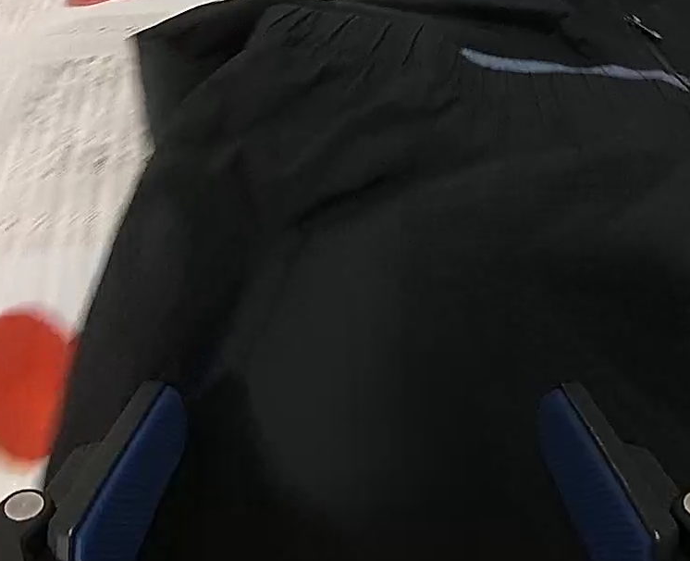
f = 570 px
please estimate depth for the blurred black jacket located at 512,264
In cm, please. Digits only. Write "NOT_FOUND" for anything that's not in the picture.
17
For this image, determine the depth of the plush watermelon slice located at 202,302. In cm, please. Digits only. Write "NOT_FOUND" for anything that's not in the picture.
NOT_FOUND
